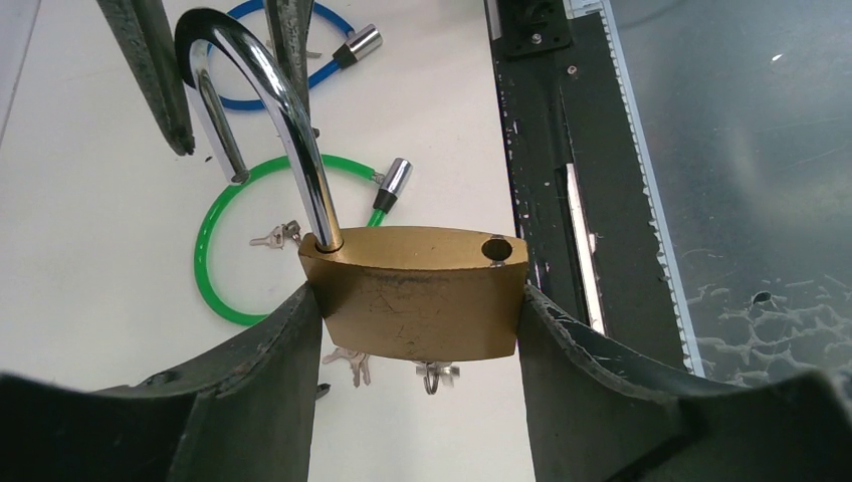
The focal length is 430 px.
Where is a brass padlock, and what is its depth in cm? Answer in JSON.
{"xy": [418, 286], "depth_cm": 12.4}
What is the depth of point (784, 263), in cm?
35.5
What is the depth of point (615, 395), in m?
0.068
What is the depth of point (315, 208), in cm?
11.5
